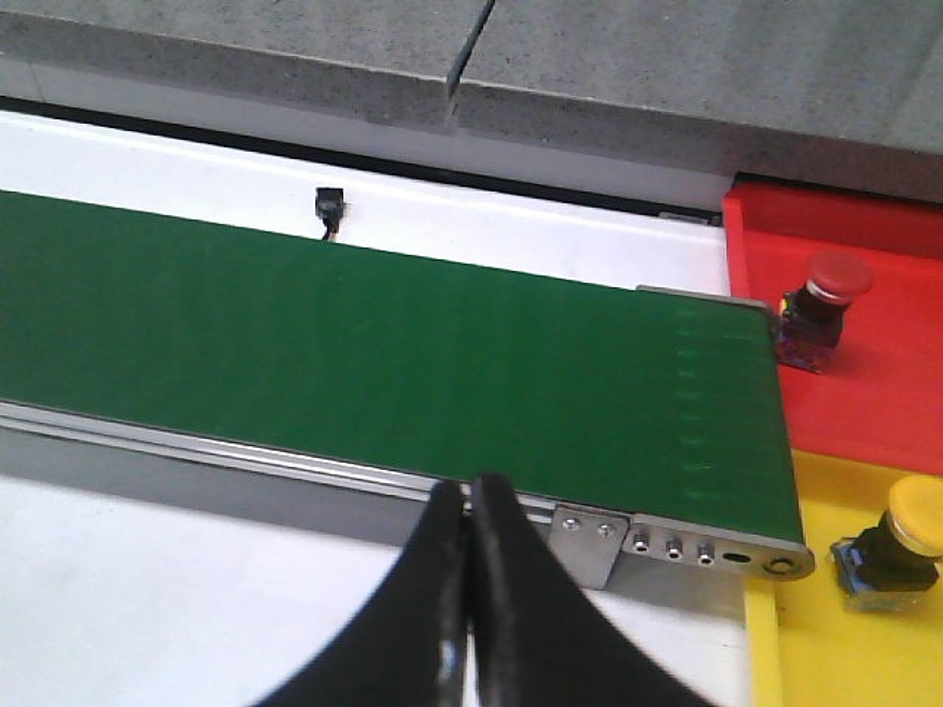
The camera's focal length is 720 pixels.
Q: How long would a straight line from the green conveyor belt at (610, 398) to the yellow tray at (819, 654) be? Use centimeters. Tell me briefly.
A: About 15.7 centimeters, straight-line.
Q: What gripper opening do I need for the red-capped button? Use centimeters. Tell me briefly.
A: 3.5 centimeters or so.
